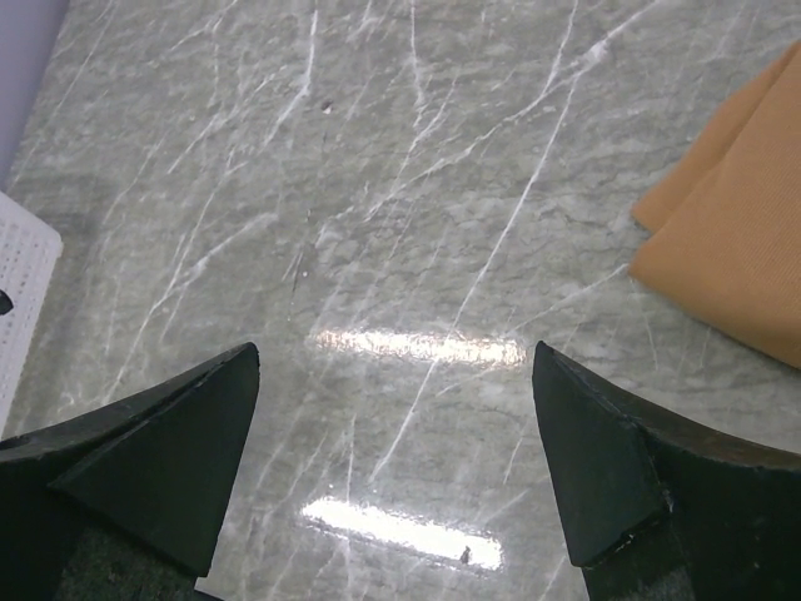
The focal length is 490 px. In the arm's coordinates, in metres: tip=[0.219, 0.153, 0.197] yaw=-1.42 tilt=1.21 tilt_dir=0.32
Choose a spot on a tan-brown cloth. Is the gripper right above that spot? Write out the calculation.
Tan-brown cloth: pixel (721, 253)
Where the gripper would land: (527, 407)
Gap right in the picture ≈ 0.114 m
Gap up in the picture ≈ 0.070 m
Picture right, in the arm's axes = (cos(yaw), sin(yaw)) = (cos(-1.42), sin(-1.42)) = (0.150, -0.989)
Picture up, in the arm's axes = (-sin(yaw), cos(yaw)) = (0.989, 0.150)
Move = gap right · picture right + gap up · picture up = 0.114 · (0.150, -0.989) + 0.070 · (0.989, 0.150) = (0.086, -0.102) m
New position = tip + move = (0.219, 0.153) + (0.086, -0.102) = (0.305, 0.051) m
Length of the move = √(0.086² + (-0.102)²) = 0.133 m
Lined up (within 0.02 m)? 0.133 ≥ 0.02, so no
